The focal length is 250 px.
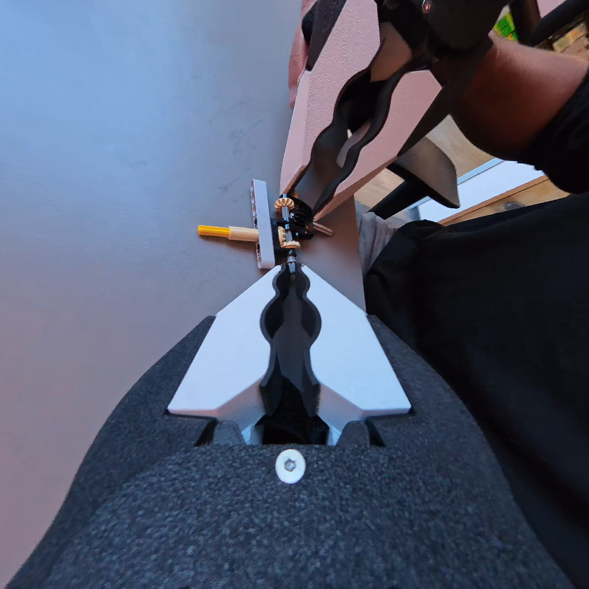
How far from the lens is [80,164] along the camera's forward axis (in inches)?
4.21

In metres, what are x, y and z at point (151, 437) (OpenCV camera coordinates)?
(-0.033, 0.034, 0.058)

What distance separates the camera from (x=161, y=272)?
0.381 feet

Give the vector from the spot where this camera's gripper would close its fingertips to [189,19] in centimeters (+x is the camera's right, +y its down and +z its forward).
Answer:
(-6.5, -15.6, 0.1)

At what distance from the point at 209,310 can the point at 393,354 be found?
0.088m

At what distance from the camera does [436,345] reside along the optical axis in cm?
26.2

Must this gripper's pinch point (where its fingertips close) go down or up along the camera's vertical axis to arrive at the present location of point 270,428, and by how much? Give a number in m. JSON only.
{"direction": "down", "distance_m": 0.082}

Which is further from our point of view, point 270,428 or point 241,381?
point 270,428

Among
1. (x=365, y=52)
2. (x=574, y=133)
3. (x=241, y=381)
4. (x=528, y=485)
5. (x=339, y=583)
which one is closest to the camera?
(x=339, y=583)

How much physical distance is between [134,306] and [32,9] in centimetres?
13.8

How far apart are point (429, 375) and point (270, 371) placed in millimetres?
47

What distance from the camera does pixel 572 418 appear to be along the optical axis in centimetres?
17.4

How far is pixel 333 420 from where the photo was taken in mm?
71

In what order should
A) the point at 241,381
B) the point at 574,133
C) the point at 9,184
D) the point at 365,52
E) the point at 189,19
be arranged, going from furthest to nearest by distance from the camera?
the point at 574,133 > the point at 189,19 > the point at 365,52 > the point at 9,184 > the point at 241,381

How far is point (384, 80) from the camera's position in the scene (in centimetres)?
15.8

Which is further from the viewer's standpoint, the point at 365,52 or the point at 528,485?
the point at 528,485

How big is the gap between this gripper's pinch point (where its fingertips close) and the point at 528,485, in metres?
0.237

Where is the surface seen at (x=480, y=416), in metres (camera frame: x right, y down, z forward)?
(0.161, 0.106, 0.214)

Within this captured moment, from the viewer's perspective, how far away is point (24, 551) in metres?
0.078

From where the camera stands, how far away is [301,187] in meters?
0.178

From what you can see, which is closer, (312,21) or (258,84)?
(312,21)

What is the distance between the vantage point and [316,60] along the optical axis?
12.6 centimetres

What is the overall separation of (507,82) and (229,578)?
15.70 inches

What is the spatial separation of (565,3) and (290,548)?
59.3cm

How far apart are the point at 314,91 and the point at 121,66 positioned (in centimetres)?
9.9

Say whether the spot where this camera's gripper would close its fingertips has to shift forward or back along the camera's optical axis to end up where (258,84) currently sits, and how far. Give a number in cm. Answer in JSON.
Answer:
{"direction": "forward", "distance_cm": 2.2}

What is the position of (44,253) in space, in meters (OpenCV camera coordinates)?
(-0.096, -0.016, 0.095)
